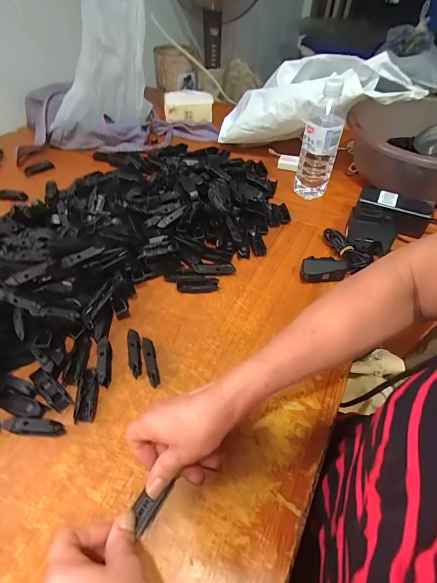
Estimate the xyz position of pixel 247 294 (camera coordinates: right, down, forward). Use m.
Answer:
(0.045, 0.005, 0.498)

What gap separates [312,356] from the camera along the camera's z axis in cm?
30.1

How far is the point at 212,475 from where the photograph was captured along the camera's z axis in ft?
1.108

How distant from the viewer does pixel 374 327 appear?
301mm

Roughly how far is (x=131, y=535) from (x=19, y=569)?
115 mm

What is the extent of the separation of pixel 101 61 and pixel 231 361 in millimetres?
729

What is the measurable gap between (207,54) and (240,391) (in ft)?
5.343

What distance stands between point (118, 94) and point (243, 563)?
2.949ft

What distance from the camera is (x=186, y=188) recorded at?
0.597 metres

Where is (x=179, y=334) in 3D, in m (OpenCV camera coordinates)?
(-0.055, 0.061, 0.450)

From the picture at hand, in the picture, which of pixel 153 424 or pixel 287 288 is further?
pixel 287 288

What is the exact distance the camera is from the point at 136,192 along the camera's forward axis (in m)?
0.569

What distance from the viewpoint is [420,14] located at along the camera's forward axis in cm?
135.5

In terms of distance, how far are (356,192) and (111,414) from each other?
0.641 meters

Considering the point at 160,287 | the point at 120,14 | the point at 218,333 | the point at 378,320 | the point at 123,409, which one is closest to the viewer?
the point at 378,320

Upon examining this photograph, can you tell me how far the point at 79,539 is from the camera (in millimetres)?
260

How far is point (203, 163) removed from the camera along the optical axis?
67.9 cm

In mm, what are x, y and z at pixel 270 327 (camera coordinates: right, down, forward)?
(76, 52, 462)

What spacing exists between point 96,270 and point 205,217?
205mm

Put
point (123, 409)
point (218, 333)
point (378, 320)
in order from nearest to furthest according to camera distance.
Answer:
point (378, 320), point (123, 409), point (218, 333)

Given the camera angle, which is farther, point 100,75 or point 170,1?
point 170,1

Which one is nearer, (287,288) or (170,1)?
(287,288)

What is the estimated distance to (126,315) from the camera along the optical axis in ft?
1.555
